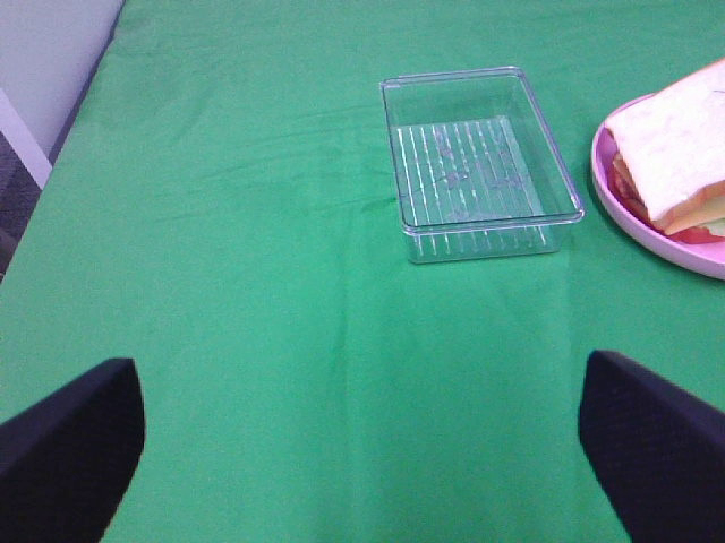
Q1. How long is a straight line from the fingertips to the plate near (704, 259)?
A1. ~0.37 m.

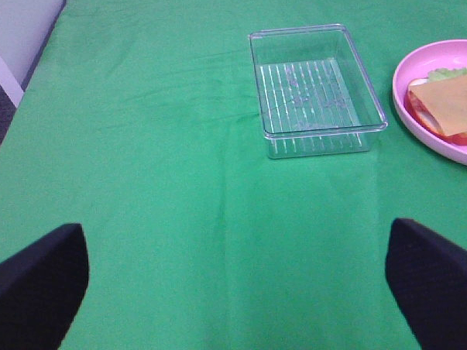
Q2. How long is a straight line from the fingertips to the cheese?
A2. ~0.42 m.

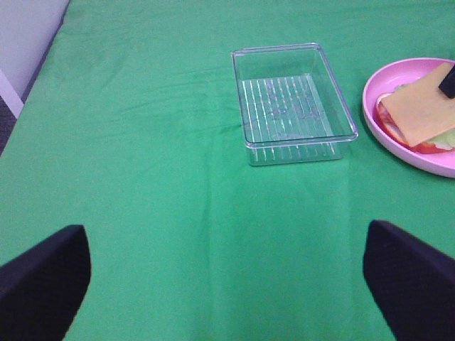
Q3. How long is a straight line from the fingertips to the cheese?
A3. ~0.42 m.

